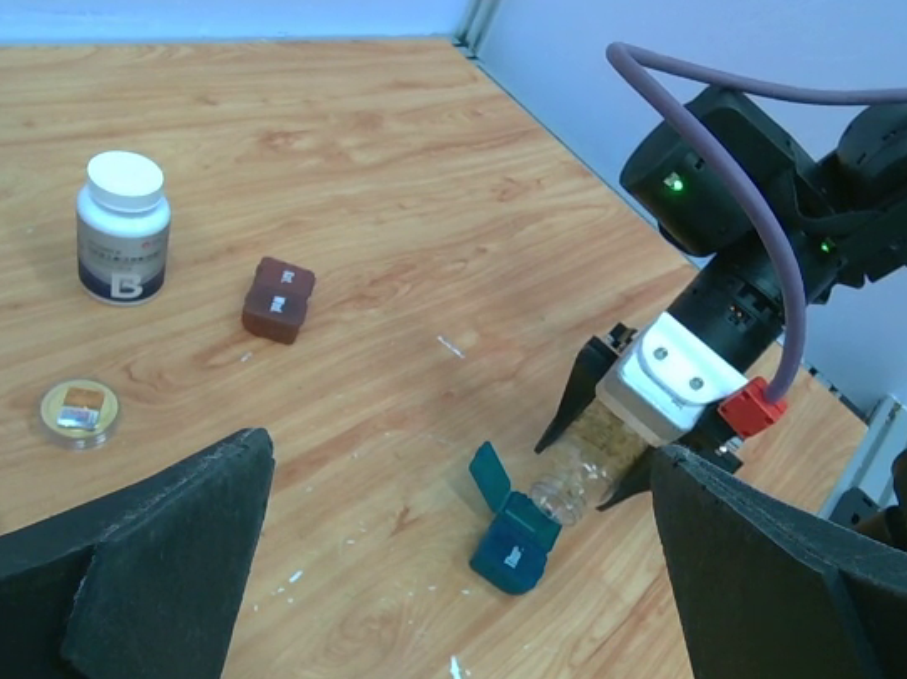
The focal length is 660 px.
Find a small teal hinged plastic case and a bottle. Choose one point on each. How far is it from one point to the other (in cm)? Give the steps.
Small teal hinged plastic case: pixel (516, 544), depth ~ 39.4 cm
Bottle: pixel (122, 206), depth ~ 36.4 cm
Difference in the image plane ~ 29.8 cm
Depth difference = 39.4 - 36.4 = 3.0 cm
Distance = sqrt(difference in the image plane**2 + depth difference**2) = sqrt(29.8**2 + 3.0**2) = 30.0 cm
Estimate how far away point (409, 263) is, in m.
0.56
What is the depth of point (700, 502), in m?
0.12
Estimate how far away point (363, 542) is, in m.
0.38
